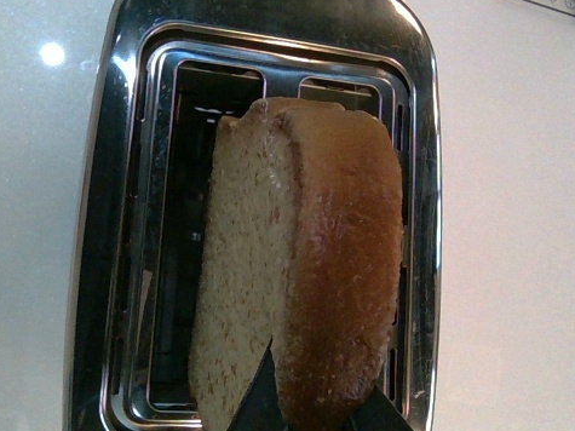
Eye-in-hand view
Input: Find a toaster. Give the pixel, then the depth in cm.
Output: x=122, y=259, 18.4 cm
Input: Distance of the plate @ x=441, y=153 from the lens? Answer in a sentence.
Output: This photo doesn't show any plate.
